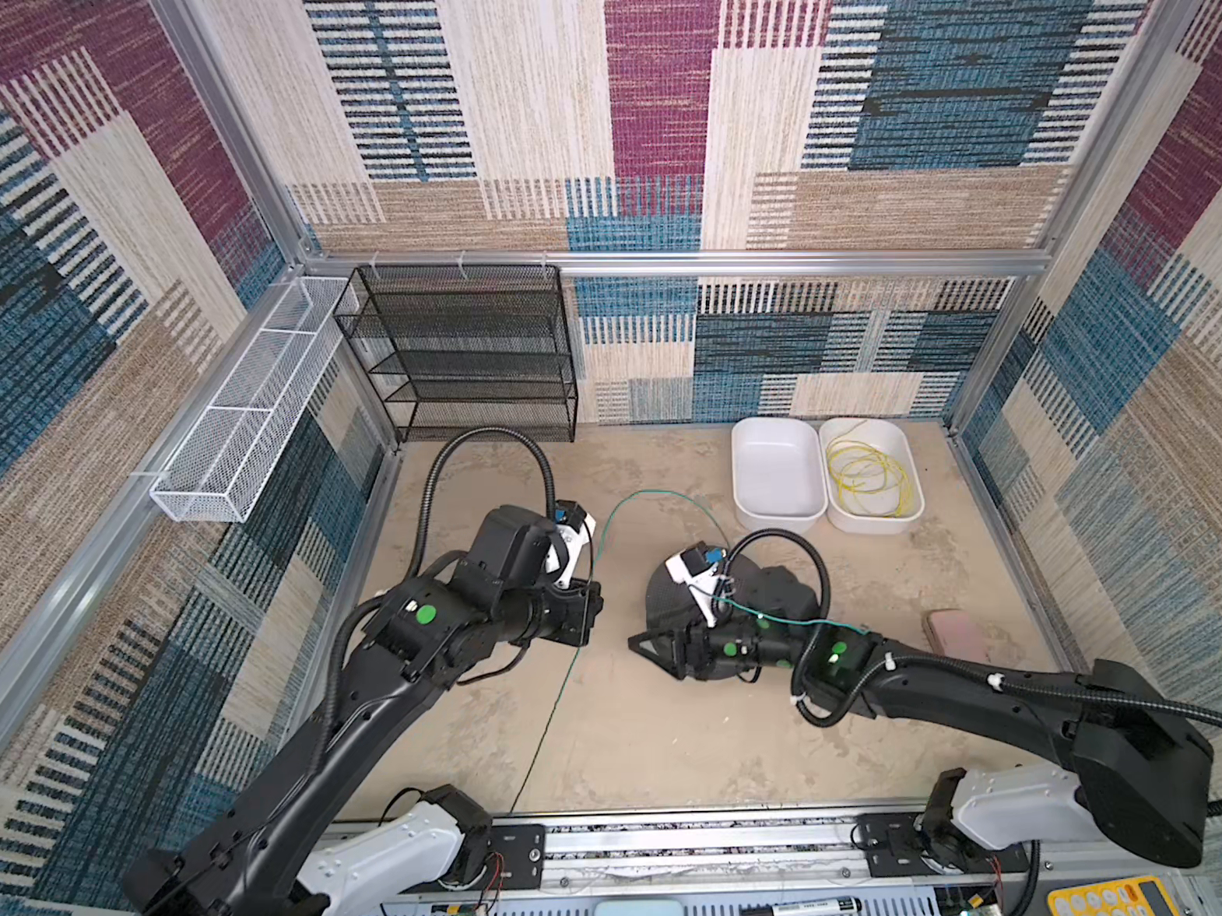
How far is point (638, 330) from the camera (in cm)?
111.2
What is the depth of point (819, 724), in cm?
58.6
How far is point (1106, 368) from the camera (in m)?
0.872
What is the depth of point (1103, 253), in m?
0.877
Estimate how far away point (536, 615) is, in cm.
56.6
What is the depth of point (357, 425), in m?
1.152
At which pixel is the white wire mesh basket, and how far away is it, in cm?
(206, 479), 70.3 cm
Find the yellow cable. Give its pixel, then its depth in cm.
(869, 482), 113.8 cm
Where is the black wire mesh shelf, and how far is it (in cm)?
(450, 353), 112.7 cm
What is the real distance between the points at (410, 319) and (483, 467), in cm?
30.3
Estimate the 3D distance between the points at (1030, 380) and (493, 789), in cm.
109.7
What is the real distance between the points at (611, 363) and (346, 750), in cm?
86.7
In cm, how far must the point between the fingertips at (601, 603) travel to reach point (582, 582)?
10.2
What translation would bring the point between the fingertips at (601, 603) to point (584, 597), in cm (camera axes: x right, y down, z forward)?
-0.8, -2.7, -10.5
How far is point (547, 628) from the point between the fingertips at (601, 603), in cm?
12.6
